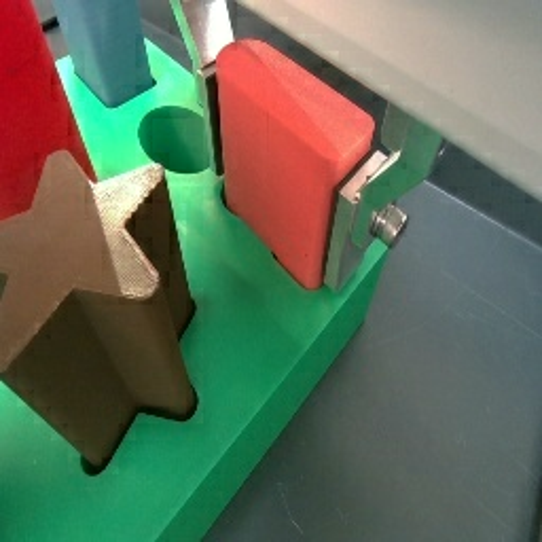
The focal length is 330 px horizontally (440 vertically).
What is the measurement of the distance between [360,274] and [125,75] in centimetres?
16.2

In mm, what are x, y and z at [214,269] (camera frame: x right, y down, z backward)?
(-21, 0, -142)

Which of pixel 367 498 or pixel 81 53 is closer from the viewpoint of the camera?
pixel 367 498

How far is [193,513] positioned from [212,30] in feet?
0.456

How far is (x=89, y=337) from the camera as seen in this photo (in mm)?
81

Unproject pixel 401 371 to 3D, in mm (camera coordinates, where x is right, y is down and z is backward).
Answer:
(72, 40, -173)

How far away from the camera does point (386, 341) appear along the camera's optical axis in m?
0.181

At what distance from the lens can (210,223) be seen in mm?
154

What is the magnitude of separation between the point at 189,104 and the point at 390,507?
19.2 cm

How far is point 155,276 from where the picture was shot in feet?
0.246

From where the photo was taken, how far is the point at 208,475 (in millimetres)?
103

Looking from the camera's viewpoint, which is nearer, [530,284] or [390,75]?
[390,75]

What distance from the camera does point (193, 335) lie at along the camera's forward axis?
0.126 meters

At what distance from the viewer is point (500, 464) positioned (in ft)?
0.498

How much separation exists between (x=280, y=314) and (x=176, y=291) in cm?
4.2

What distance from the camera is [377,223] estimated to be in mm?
111

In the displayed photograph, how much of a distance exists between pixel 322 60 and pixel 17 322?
24.2cm

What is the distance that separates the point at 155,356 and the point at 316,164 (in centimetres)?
6.7

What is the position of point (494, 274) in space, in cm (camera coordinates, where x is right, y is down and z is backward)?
(14.2, 0.1, -20.3)

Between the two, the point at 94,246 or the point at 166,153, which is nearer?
the point at 94,246

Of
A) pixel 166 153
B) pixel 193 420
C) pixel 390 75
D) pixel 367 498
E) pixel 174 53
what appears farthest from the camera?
pixel 174 53

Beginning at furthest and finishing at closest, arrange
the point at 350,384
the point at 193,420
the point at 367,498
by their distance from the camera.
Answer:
the point at 350,384 > the point at 367,498 > the point at 193,420

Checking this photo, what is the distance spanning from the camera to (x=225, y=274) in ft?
0.462
